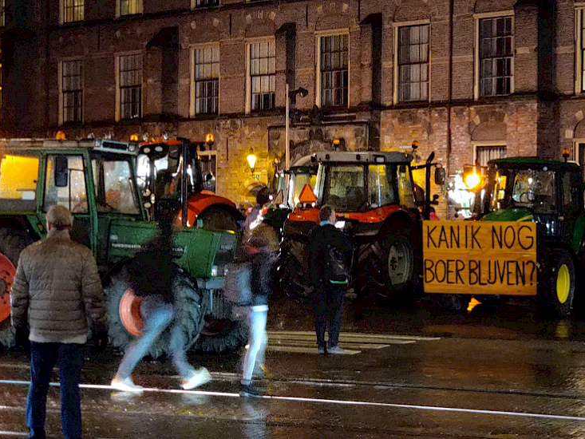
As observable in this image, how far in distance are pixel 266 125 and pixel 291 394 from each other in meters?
24.8

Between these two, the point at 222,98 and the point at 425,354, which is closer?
the point at 425,354

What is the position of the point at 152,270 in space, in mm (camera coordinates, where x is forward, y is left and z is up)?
(11172, 1425, -514)

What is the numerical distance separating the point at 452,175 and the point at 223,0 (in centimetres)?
1017

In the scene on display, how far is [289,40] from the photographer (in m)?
34.9

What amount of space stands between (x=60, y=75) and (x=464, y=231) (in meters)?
23.9

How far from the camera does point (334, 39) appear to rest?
34351 mm

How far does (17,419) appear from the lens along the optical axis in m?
9.78

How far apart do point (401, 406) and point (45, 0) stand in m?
32.8

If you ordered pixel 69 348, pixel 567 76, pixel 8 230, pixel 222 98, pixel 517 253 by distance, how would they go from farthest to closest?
pixel 222 98 > pixel 567 76 > pixel 517 253 > pixel 8 230 > pixel 69 348

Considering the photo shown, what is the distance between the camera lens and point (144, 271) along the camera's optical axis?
11.2m

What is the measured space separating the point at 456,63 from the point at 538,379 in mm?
21016

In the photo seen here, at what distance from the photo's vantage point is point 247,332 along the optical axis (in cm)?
1430

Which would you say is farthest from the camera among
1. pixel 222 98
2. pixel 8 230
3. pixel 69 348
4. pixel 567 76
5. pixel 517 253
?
pixel 222 98

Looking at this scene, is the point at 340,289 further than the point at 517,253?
No

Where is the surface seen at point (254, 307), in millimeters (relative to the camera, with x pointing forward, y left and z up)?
(11389, 396, -912)

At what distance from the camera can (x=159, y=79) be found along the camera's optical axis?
37.1 meters

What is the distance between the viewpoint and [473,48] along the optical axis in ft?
104

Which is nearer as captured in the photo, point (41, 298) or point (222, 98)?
point (41, 298)

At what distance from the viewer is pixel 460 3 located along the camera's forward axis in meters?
32.0

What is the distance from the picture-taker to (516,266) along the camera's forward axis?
63.4ft

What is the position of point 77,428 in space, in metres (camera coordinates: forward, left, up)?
(8.21, 1.61, -1.56)

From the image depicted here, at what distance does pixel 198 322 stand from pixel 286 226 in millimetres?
7778
